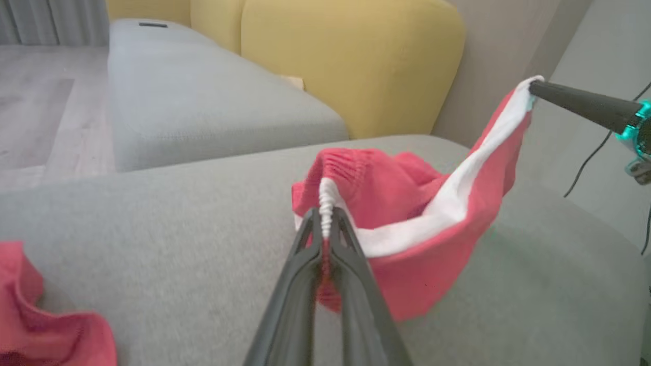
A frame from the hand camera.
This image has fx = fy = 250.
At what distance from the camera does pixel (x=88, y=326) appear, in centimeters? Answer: Somewhere near 13.1 centimeters.
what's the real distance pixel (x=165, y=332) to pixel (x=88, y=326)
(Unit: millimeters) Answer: approx 41 millimeters
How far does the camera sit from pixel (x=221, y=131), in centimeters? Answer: 53.6 centimeters.
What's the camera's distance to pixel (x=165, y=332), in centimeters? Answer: It's roughly 15.3 centimeters from the lens.
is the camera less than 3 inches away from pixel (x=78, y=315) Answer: no
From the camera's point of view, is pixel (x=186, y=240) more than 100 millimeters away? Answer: yes
